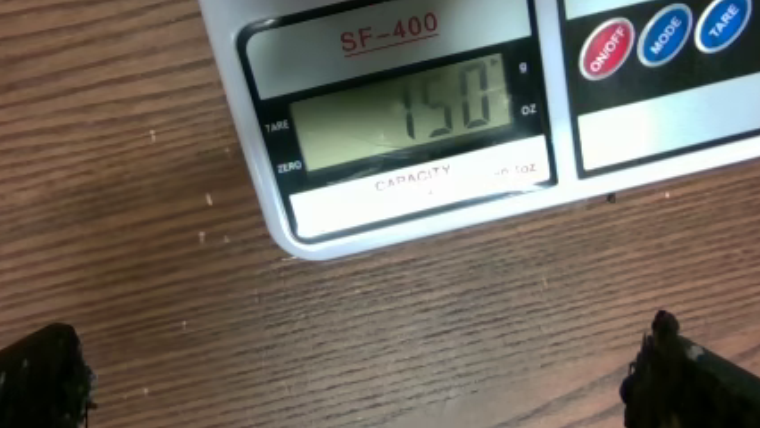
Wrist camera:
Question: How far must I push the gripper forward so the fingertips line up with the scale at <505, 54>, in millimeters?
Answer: around 63 millimeters

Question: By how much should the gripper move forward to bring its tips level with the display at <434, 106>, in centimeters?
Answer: around 6.0 centimeters

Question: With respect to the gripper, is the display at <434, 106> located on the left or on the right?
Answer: right

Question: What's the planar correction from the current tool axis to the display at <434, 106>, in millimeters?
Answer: 16 millimeters right, 22 millimeters up

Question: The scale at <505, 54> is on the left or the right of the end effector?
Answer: right

